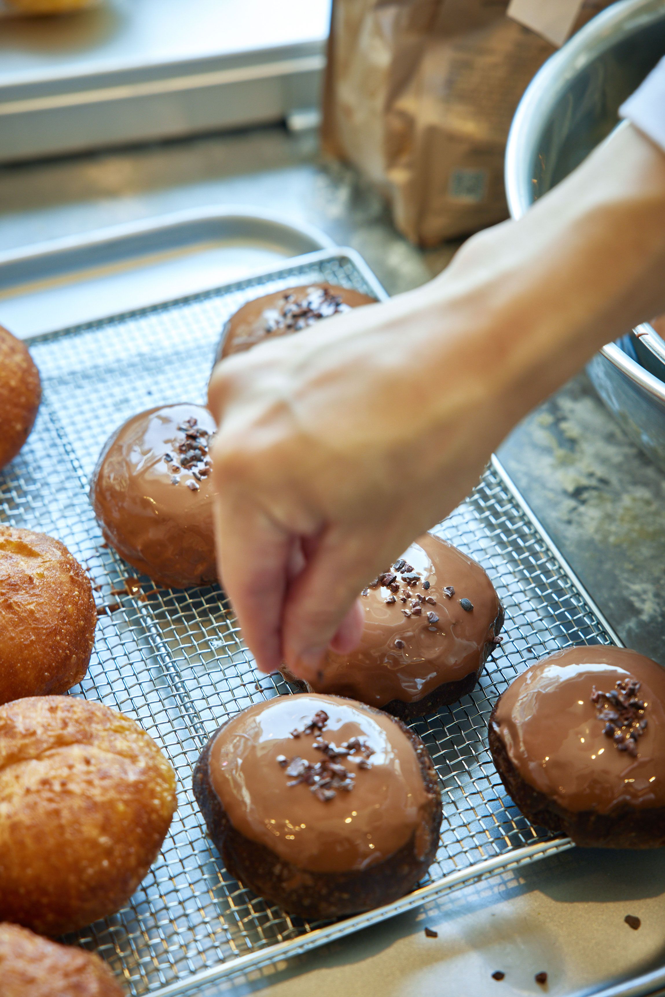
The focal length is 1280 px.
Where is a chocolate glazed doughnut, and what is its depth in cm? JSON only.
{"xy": [319, 804], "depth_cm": 41.3}
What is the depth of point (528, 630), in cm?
50.8
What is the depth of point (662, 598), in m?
0.536
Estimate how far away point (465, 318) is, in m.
0.320
